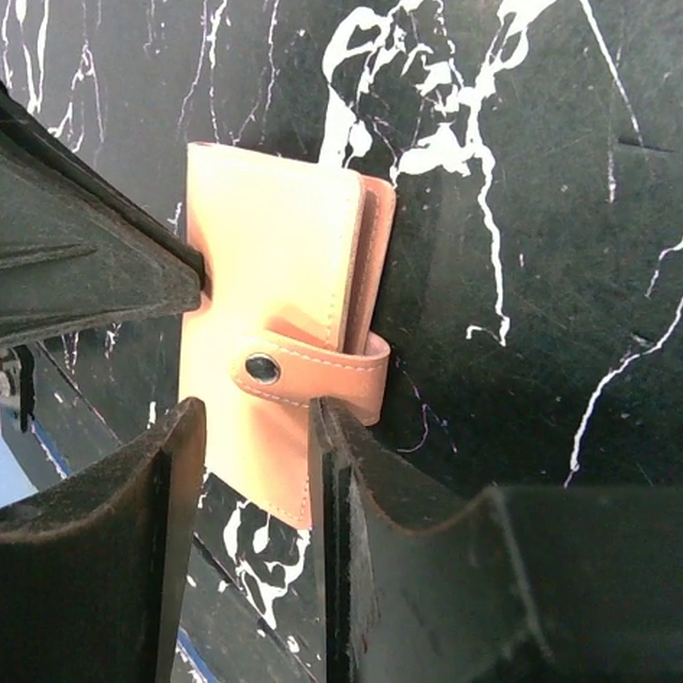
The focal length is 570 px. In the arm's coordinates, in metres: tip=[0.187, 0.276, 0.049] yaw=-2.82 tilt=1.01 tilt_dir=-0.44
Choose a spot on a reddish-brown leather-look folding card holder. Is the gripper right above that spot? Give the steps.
Reddish-brown leather-look folding card holder: at (290, 234)
Spot straight below the gripper: (275, 399)
Gap right in the image ≈ -0.003 m
Gap up in the image ≈ 0.043 m
Image right, in the arm's axes = (cos(yaw), sin(yaw)) = (cos(-2.82), sin(-2.82)) = (-0.949, -0.316)
Image up, in the arm's axes = (-sin(yaw), cos(yaw)) = (0.316, -0.949)
Move = gap right × image right + gap up × image up = -0.003 × (-0.949, -0.316) + 0.043 × (0.316, -0.949) = (0.016, -0.040) m
New position = tip + move = (0.187, 0.276) + (0.016, -0.040) = (0.203, 0.236) m
Length of the move = √(0.016² + (-0.040)²) = 0.043 m
Lined up (within 0.02 m)? 0.043 ≥ 0.02, so no
